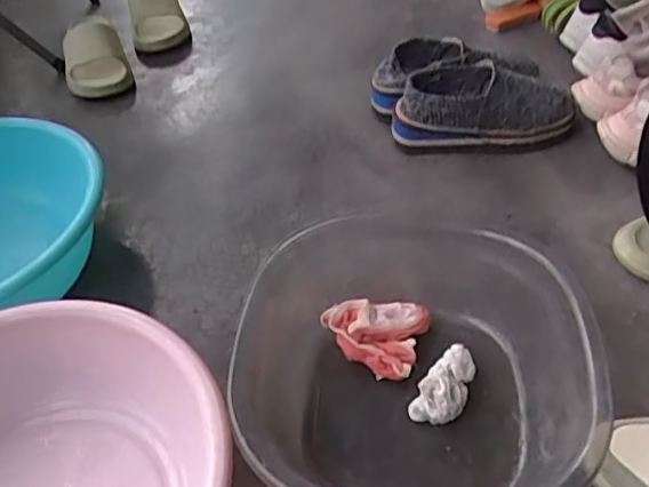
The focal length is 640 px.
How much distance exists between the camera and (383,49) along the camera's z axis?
1.14 metres

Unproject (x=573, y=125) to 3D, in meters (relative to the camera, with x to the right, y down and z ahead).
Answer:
(0.338, -0.161, 0.869)

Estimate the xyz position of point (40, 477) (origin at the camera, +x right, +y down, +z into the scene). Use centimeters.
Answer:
(-25.8, 21.2, 57.9)

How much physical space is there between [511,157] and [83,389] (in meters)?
0.60

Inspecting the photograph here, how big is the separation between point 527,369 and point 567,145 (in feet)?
1.38

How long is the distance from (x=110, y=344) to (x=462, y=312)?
1.122 feet

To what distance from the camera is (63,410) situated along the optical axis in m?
0.59

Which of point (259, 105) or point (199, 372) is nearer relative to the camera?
point (199, 372)

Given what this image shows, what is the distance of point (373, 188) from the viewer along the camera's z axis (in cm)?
80.9

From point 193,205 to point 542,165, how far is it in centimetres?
46.0

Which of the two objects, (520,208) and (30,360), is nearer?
(30,360)

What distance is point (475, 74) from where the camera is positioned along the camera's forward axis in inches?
34.50

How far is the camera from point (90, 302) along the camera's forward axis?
57.5 cm

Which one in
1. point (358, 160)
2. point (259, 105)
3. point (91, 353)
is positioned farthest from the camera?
point (259, 105)

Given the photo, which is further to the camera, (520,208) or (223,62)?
(223,62)

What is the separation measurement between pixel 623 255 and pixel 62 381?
1.912 feet

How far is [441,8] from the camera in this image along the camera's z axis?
1.25 m

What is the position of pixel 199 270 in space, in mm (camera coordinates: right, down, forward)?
(-144, 31, 736)

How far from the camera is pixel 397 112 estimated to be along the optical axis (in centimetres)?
86.0

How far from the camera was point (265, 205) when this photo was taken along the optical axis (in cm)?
81.7

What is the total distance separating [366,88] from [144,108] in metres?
0.36

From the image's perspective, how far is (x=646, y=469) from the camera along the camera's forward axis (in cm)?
50.2

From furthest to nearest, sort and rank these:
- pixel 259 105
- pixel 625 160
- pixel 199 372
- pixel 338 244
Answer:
pixel 259 105
pixel 625 160
pixel 338 244
pixel 199 372
